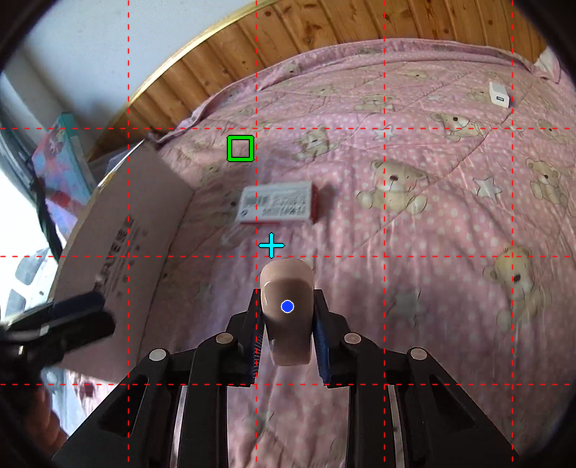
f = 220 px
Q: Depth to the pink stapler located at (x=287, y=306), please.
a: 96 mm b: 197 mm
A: a
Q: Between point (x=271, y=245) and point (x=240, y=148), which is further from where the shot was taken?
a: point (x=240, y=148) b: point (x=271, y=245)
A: a
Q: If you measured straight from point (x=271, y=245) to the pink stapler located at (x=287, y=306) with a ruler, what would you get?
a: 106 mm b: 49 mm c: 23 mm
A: a
